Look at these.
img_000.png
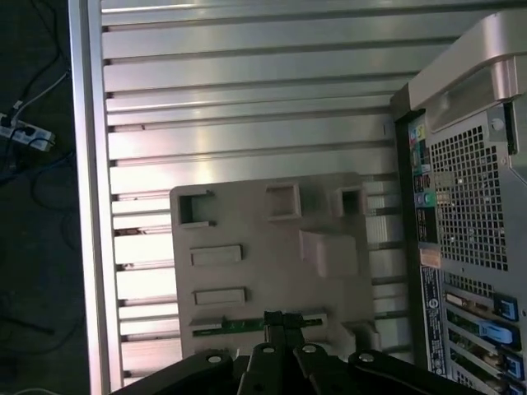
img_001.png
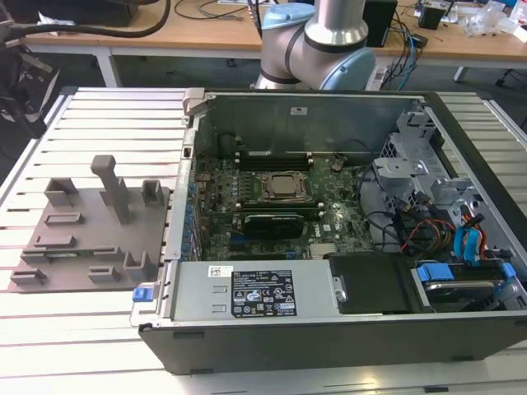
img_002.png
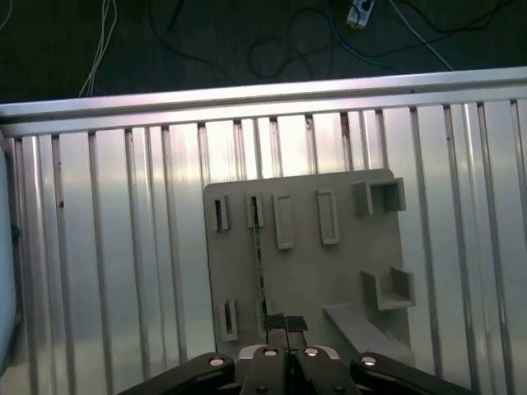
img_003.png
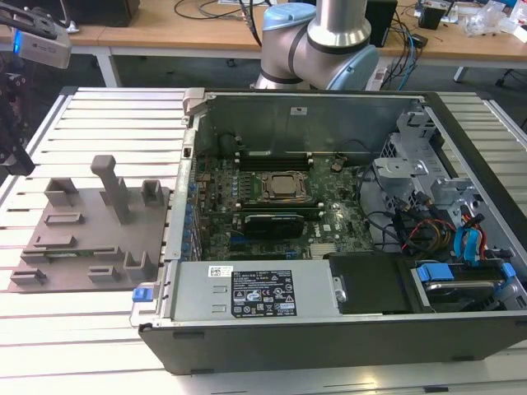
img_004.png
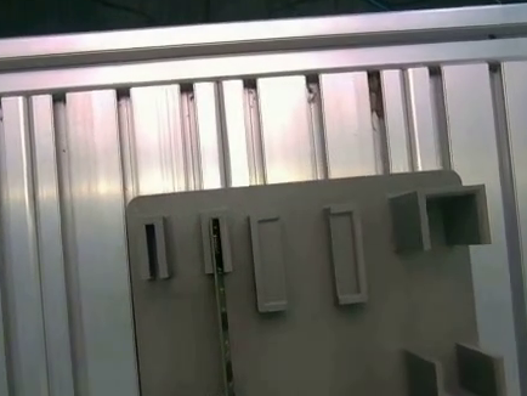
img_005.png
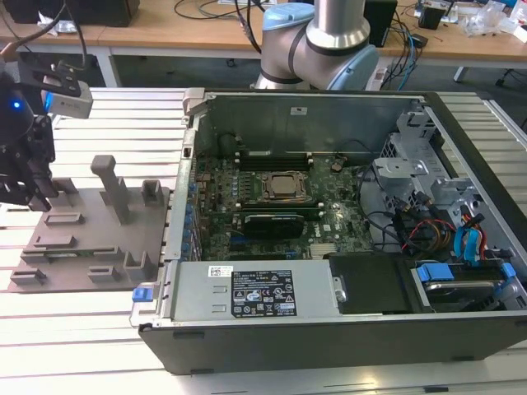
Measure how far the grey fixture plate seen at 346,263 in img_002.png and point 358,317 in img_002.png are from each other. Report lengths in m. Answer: 0.062 metres
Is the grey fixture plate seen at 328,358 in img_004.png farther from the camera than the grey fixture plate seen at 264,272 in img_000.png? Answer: Nope
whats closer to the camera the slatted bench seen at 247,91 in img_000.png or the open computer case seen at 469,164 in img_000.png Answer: The open computer case
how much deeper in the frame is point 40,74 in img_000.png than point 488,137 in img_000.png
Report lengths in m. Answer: 0.971 metres
